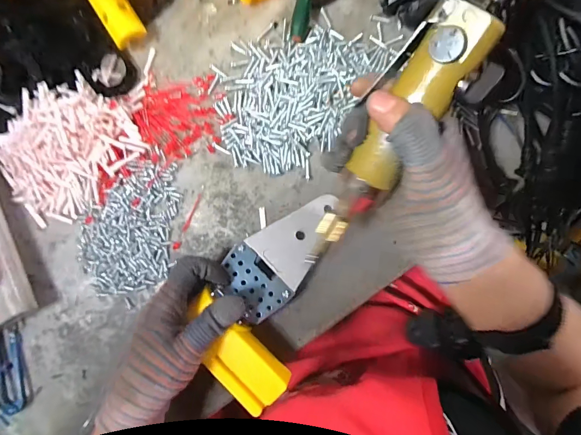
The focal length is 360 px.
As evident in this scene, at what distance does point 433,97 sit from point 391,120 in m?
0.030

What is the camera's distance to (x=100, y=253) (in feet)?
1.195

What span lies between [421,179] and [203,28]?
0.299 metres

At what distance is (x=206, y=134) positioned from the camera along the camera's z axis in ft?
1.226

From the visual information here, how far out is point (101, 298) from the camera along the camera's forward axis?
0.369 meters

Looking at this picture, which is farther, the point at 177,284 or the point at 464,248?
the point at 177,284

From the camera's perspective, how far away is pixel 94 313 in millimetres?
370

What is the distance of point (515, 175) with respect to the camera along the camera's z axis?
34.4cm

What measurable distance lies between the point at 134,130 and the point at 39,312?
0.694 feet

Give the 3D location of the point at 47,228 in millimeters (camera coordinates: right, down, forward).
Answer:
(-255, 11, 379)

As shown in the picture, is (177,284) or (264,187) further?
(264,187)

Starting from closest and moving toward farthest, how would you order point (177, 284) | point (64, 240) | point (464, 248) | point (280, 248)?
point (464, 248)
point (177, 284)
point (280, 248)
point (64, 240)

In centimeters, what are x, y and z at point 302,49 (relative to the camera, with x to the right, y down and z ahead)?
(1.2, -17.0, 36.4)

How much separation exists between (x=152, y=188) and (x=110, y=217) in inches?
2.02

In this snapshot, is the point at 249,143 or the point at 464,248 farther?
the point at 249,143

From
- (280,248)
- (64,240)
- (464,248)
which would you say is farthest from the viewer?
(64,240)

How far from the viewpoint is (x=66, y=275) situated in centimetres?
37.5

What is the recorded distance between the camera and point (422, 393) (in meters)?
0.287

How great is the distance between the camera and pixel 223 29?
384mm

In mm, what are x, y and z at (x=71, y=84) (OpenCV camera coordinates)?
(-228, -139, 376)

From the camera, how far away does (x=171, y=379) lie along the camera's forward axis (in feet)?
0.907

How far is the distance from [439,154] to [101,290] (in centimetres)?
33.9

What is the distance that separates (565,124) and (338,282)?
240 millimetres
